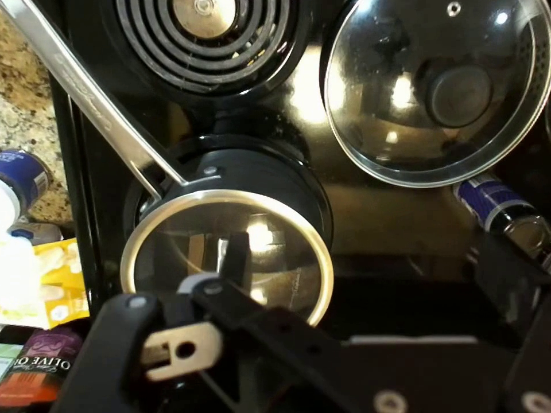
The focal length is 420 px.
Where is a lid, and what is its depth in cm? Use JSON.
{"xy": [439, 75], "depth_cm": 32.6}
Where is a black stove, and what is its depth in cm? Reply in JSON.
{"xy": [404, 231], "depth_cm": 50.3}
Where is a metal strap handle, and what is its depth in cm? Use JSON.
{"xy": [39, 30], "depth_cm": 27.2}
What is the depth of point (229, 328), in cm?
9.8
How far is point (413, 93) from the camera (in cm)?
38.5
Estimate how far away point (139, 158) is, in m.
0.322
